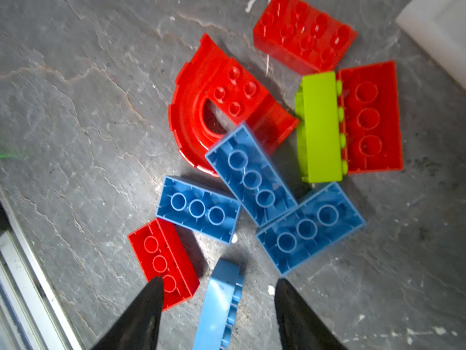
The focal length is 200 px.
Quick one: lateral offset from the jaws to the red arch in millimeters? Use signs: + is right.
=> -11
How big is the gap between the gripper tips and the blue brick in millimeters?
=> 59
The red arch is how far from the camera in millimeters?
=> 162
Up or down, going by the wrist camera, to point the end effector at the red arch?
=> up
